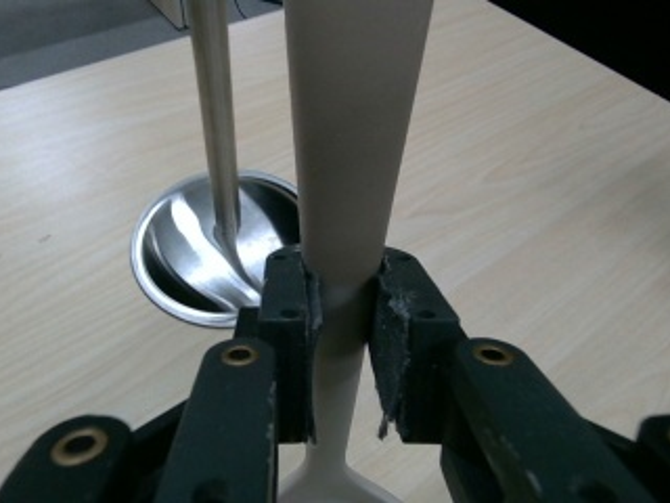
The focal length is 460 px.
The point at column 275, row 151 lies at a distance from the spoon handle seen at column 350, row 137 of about 35.4 centimetres.
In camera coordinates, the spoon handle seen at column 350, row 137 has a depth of 7.0 centimetres.
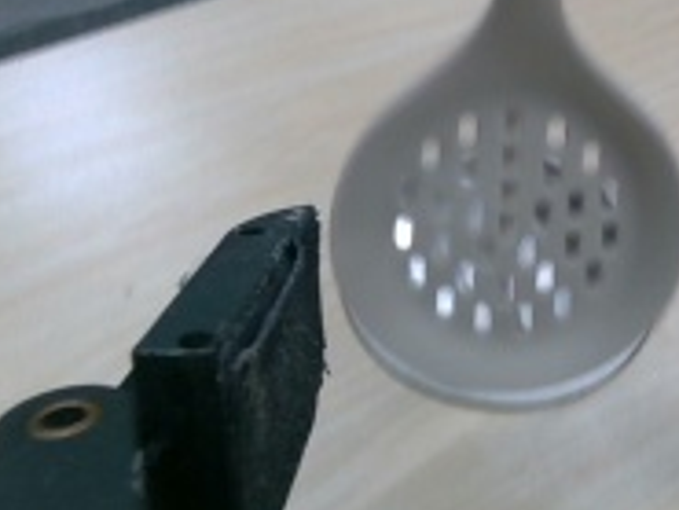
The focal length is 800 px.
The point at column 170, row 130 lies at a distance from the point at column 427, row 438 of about 23.1 centimetres.
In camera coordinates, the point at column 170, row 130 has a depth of 45.3 centimetres.
